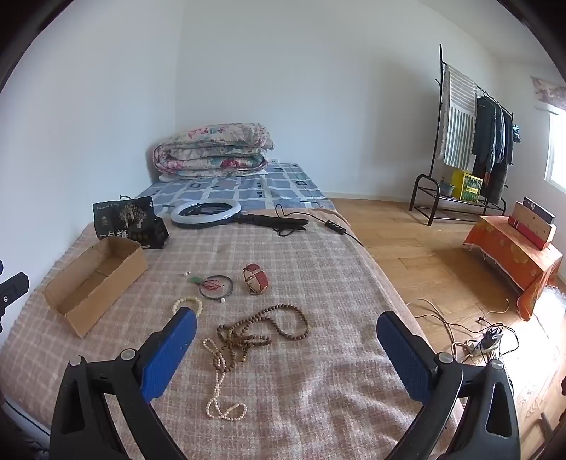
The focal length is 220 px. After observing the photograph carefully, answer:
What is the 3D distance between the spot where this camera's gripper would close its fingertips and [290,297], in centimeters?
28.3

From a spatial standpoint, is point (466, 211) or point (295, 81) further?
point (466, 211)

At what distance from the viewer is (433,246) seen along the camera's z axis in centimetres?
125.0

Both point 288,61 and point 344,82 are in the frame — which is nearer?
point 288,61

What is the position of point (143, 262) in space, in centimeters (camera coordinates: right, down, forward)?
(-32.9, 3.8, 42.8)

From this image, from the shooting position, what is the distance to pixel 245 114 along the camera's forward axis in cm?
146.0

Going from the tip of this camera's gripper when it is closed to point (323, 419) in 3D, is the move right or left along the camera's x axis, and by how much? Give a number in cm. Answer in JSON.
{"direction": "right", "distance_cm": 4.9}

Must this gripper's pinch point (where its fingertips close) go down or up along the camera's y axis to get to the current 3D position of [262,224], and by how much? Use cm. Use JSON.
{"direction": "up", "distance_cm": 10.3}

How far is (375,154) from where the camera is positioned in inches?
68.31

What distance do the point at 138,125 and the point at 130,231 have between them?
86.2cm

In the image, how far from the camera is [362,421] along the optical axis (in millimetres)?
203

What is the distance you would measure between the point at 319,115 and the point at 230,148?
846mm

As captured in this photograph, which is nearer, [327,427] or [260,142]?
[327,427]

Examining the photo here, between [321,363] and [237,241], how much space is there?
0.39m

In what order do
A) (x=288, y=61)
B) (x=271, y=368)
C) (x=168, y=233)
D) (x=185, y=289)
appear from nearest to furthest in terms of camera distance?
(x=271, y=368) < (x=185, y=289) < (x=168, y=233) < (x=288, y=61)

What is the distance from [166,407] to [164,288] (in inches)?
10.11

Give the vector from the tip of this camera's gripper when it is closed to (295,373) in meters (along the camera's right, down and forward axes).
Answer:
(0.013, 0.142, 0.140)

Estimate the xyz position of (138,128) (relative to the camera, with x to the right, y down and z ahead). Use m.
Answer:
(-0.842, -0.673, 0.904)

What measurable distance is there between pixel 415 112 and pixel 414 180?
71.6 centimetres

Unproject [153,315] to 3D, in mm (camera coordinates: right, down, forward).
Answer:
(-243, 128, 337)

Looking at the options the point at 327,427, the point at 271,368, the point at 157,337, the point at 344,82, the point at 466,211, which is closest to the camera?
the point at 157,337

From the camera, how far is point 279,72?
130.1cm

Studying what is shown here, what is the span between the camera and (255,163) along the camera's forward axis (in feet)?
4.11

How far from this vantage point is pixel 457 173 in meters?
1.47

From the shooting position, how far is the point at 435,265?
106.2cm

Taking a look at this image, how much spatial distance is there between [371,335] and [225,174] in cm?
120.6

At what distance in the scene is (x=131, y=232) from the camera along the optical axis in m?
0.50
